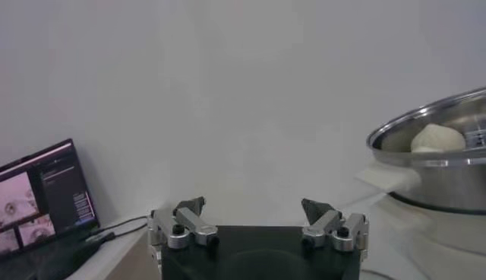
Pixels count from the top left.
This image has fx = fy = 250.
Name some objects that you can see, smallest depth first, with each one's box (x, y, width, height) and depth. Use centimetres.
1. stainless steel pot: [358, 88, 128, 127]; 27.3 cm
2. white steamed bun: [411, 124, 54, 28]; 41.6 cm
3. black laptop: [0, 139, 99, 141]; 68.8 cm

